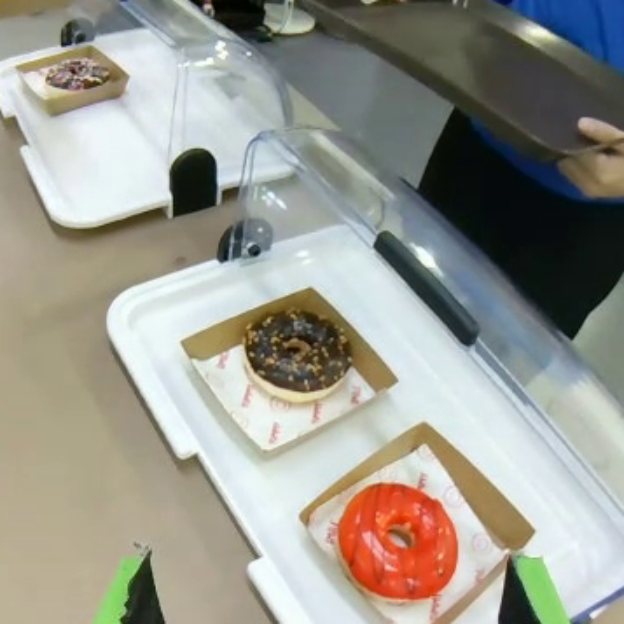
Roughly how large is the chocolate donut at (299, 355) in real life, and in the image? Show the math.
Physical span ~ 9.0 cm
Opposite edges: (245, 355), (350, 355)
Span in pixels = 350 - 245 = 105 px
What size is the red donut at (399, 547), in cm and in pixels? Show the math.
Physical span ~ 8.9 cm
Opposite edges: (338, 541), (457, 541)
Span in pixels = 457 - 338 = 119 px
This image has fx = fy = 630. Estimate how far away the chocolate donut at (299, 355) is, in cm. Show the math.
Distance from the camera = focal length * physical span / span in pixels = 630 * 9.0 / 105 = 54.0 cm
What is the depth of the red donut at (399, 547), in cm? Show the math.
Distance from the camera = focal length * physical span / span in pixels = 630 * 8.9 / 119 = 47.1 cm
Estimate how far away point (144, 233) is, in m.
0.640
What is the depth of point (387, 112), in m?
2.631
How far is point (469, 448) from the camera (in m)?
0.543
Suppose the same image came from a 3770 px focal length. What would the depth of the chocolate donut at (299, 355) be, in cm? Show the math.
Distance from the camera = focal length * physical span / span in pixels = 3770 * 9.0 / 105 = 323.1 cm
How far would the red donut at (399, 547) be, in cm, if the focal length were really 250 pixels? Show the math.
Distance from the camera = focal length * physical span / span in pixels = 250 * 8.9 / 119 = 18.7 cm
